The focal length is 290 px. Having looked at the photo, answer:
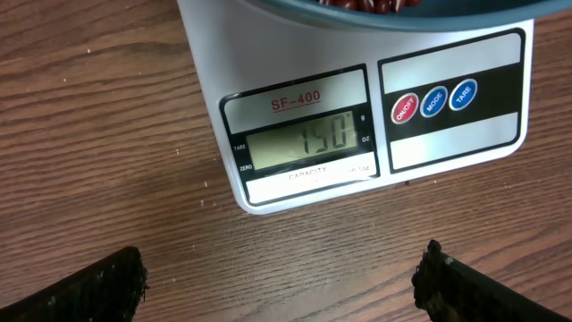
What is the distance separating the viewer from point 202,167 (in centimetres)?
15.8

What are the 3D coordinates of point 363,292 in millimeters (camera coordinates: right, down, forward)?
(47, 79, 177)

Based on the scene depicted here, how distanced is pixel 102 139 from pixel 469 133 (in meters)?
0.189

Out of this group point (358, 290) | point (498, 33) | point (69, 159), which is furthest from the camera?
point (358, 290)

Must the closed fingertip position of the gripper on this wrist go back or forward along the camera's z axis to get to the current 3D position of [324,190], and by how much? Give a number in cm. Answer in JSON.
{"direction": "forward", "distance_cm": 5.3}

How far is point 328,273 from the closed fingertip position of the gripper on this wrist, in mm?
89

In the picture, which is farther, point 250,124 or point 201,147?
point 201,147

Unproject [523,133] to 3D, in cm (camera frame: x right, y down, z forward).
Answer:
(12.0, -1.5, 14.5)

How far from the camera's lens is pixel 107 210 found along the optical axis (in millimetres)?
160

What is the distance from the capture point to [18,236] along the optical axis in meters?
0.161

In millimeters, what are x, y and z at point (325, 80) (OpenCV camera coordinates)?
(18, -37, 131)

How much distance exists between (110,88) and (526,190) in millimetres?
239

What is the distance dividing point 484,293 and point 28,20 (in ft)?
0.696

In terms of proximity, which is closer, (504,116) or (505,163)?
(504,116)

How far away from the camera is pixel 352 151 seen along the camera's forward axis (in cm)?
14.3

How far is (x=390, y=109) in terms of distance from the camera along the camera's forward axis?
0.138 meters

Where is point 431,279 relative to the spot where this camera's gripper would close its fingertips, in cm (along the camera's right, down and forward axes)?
(4.7, 0.4, -0.3)

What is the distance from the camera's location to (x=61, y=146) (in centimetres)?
15.2

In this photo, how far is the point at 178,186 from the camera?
159 millimetres

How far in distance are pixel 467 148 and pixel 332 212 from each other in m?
0.078

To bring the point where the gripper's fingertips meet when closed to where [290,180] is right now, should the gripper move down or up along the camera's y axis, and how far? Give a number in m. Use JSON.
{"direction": "up", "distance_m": 0.025}

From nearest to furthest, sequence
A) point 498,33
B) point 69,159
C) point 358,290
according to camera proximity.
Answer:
point 498,33
point 69,159
point 358,290

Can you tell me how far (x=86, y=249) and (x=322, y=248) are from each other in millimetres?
135

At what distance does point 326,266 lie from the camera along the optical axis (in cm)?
17.3

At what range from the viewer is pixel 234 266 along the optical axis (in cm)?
17.0

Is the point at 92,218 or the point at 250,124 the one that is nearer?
the point at 250,124

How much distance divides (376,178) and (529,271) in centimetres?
12.6
